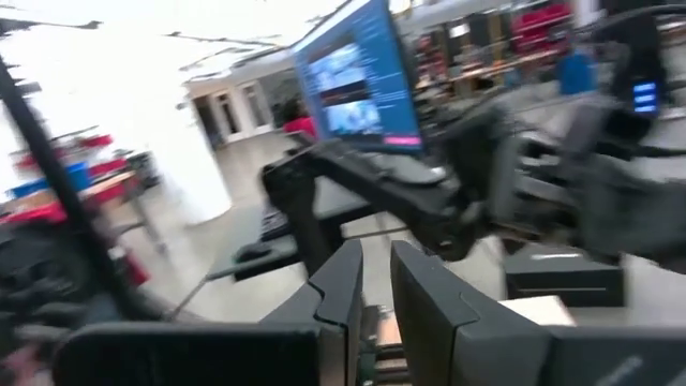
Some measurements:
Has the spot at pixel [322, 214] got more than 200 cm of space between it and the camera?
A. No
B. Yes
-> A. No
how far behind the spot at pixel [601, 182], depth-wise, is the spot at pixel [132, 227]?
A. 364 cm
B. 93 cm
C. 184 cm
-> A. 364 cm
Between the spot at pixel [497, 42] and the spot at pixel [51, 190], which is further from where the shot was taken?
A. the spot at pixel [51, 190]
B. the spot at pixel [497, 42]
-> B. the spot at pixel [497, 42]
Does the spot at pixel [135, 195] fall at a range of less than 490 cm from the camera?
A. Yes
B. No
-> A. Yes
Compute the depth of the spot at pixel [340, 109] in camera coordinates.
A. 193 cm
B. 522 cm
C. 317 cm
D. 117 cm
-> D. 117 cm
